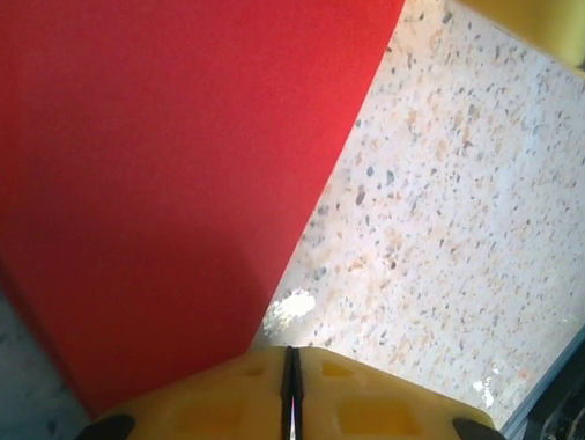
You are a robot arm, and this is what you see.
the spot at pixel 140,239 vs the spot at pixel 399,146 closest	the spot at pixel 140,239
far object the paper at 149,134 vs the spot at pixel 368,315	the spot at pixel 368,315
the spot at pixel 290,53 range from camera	7.1 centimeters
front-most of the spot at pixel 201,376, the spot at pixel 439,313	the spot at pixel 201,376
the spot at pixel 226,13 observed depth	6.1 centimeters
